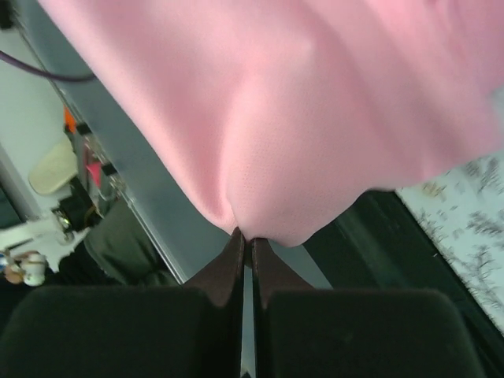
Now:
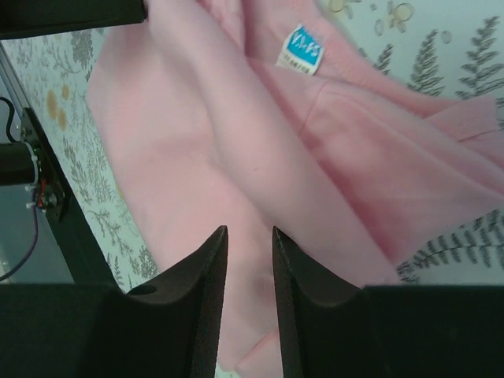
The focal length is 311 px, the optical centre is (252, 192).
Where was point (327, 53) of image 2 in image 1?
out of view
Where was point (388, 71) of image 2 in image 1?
out of view
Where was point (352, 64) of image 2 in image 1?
out of view
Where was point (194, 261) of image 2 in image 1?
on the gripper
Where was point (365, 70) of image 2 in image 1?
out of view
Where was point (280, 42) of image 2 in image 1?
out of view
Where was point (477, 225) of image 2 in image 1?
out of view
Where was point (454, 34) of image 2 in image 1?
out of view
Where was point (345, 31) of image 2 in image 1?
out of view
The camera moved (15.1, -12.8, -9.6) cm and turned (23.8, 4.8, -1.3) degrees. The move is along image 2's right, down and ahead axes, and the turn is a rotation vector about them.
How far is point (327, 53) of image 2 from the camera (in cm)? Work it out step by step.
Match in image 1: out of view, so can't triangulate
Depth ≈ 16.0 cm
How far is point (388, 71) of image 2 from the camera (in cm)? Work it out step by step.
Match in image 1: out of view, so can't triangulate
Depth ≈ 14.2 cm
